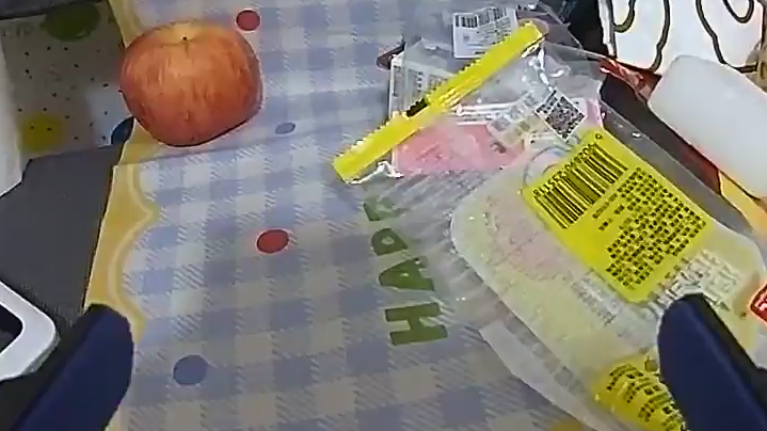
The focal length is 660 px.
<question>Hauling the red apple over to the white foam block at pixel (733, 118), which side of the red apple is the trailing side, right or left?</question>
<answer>left</answer>
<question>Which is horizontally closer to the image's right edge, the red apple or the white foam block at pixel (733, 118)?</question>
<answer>the white foam block</answer>
